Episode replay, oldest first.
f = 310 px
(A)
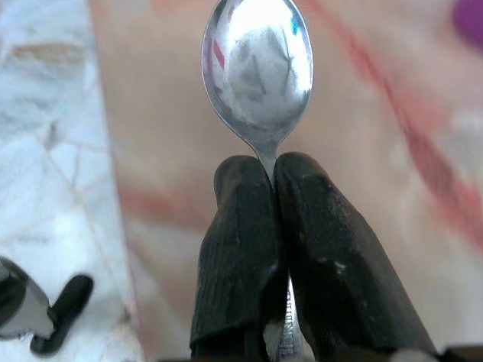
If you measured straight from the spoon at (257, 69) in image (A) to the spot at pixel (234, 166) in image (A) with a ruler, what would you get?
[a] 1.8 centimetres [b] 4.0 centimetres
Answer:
[b]
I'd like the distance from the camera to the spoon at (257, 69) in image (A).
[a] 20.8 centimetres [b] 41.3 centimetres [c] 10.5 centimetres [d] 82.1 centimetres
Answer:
[c]
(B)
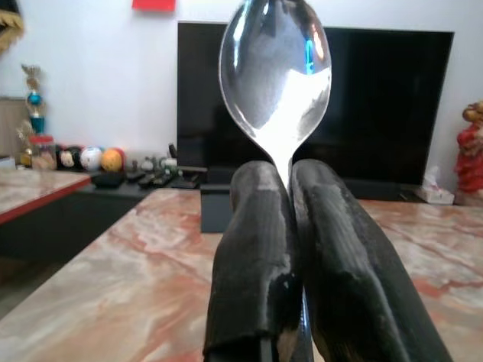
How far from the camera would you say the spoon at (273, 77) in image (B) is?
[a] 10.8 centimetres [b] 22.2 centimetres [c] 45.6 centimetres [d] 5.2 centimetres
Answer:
[a]
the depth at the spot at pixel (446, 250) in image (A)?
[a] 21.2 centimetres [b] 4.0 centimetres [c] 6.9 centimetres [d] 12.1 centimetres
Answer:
[d]
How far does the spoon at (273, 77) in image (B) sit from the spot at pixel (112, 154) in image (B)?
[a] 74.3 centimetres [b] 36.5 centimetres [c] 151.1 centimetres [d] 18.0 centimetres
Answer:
[c]
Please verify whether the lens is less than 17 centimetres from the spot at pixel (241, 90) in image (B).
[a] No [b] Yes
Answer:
[b]
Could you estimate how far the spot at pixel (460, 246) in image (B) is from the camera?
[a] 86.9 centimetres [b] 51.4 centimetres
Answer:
[b]
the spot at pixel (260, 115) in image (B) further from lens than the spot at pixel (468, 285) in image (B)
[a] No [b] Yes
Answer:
[a]
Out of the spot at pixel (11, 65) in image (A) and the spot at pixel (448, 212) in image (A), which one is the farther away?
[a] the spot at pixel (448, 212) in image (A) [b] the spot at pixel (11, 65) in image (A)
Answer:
[b]
